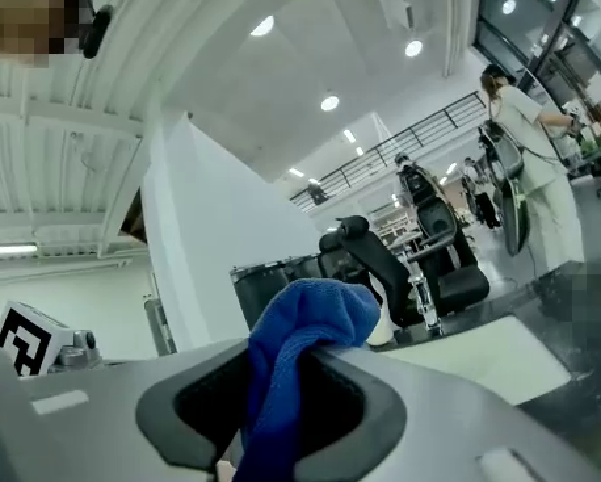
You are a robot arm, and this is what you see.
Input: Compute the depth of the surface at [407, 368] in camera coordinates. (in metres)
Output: 0.065 metres
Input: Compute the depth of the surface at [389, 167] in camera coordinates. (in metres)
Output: 5.482 metres
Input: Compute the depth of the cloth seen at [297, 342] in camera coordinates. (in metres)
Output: 0.085 metres
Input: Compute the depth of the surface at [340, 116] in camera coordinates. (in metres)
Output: 5.636 metres
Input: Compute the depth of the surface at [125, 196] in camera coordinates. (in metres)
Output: 1.743 metres
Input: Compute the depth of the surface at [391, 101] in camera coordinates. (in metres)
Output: 5.392 metres
